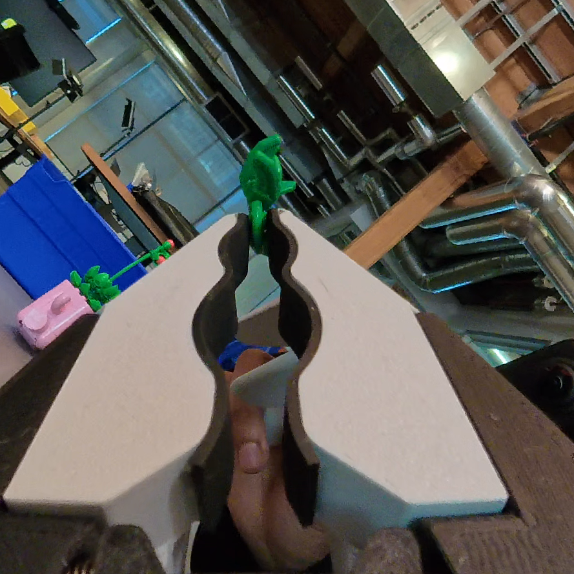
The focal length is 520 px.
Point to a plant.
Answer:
[55, 314]

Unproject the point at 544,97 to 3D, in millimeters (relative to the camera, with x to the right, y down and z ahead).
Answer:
(1543, -1149, 3161)

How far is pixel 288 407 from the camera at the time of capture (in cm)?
7.8

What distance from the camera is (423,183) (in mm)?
3354

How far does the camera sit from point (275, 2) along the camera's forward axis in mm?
4680

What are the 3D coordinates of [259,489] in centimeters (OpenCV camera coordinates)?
(-1.3, 9.0, 23.7)

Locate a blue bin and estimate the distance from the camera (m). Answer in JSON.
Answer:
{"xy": [48, 234], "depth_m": 0.507}

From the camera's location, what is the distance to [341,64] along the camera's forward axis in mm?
4470

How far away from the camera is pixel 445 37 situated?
2804 mm

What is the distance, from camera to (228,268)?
0.107 m

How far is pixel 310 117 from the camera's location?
4.847 m

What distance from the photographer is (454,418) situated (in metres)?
0.078

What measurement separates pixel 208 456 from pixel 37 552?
22 millimetres
